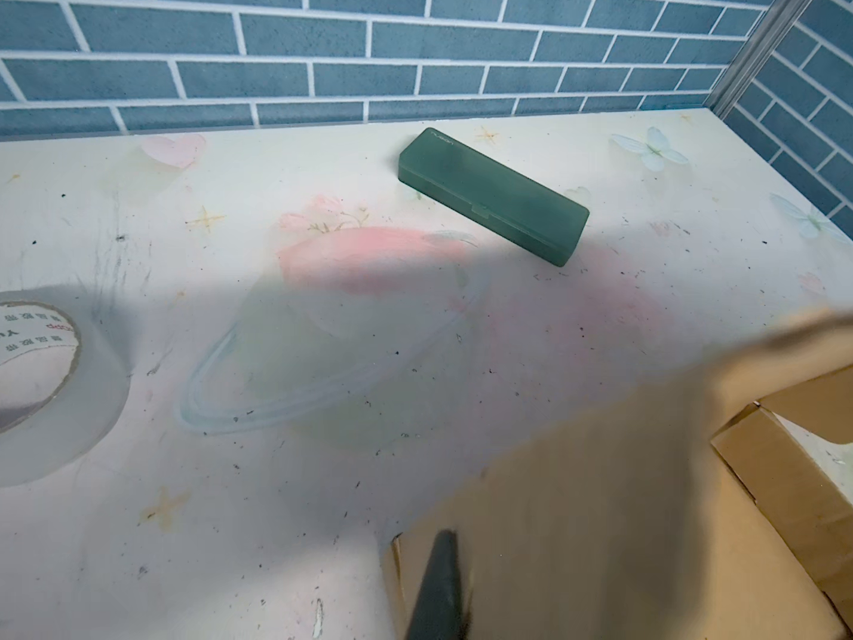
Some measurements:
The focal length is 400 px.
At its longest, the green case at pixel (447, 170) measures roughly 197mm.
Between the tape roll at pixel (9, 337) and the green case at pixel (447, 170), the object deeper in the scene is the green case.
